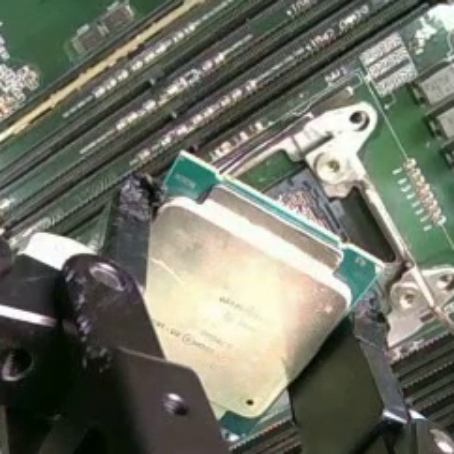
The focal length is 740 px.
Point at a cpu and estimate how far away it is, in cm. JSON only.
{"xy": [246, 321], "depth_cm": 14.4}
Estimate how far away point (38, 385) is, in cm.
11.2
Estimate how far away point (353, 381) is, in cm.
13.6
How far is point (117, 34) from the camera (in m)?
0.190
